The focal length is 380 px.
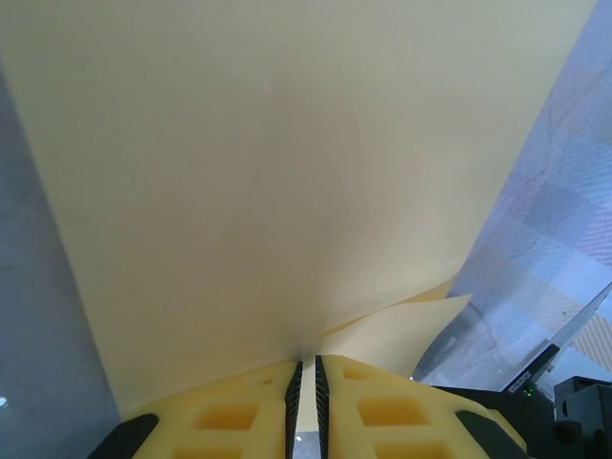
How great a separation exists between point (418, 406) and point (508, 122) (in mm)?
71

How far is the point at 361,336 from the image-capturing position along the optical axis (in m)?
0.106

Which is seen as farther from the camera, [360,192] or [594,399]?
[594,399]

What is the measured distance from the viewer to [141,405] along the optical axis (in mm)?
65

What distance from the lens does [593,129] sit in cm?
13.5

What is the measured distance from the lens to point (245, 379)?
7.5 centimetres

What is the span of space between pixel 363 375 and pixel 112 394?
4.6 centimetres

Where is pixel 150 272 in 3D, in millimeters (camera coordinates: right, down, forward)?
(-21, 6, 52)

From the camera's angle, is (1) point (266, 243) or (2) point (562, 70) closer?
(1) point (266, 243)

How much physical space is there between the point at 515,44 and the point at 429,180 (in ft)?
0.106

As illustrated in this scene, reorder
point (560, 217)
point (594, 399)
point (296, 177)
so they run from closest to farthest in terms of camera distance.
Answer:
1. point (296, 177)
2. point (594, 399)
3. point (560, 217)

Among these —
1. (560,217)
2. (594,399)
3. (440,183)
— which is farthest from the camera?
(560,217)

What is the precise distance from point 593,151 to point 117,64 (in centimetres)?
17.7

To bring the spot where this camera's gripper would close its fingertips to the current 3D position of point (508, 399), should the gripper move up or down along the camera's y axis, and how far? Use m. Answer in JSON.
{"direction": "down", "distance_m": 0.022}

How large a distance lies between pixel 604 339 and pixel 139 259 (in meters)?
0.808

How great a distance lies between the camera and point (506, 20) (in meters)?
0.071

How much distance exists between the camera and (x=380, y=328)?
0.362 ft

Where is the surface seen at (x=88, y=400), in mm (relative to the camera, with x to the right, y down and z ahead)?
(-33, 26, 58)

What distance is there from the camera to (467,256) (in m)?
0.124

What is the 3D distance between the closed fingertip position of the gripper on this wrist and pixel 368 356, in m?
0.031

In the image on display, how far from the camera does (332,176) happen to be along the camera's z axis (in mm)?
65

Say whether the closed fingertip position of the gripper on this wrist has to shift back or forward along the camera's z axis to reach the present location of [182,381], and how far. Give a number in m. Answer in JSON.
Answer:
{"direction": "back", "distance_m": 0.024}

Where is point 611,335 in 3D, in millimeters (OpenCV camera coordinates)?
(518, 174, 619)

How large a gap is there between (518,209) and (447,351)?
0.079 meters

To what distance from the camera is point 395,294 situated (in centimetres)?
10.5

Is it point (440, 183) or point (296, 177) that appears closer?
point (296, 177)

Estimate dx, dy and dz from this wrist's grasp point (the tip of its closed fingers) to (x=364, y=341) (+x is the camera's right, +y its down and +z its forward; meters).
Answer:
(0.018, -0.003, 0.016)
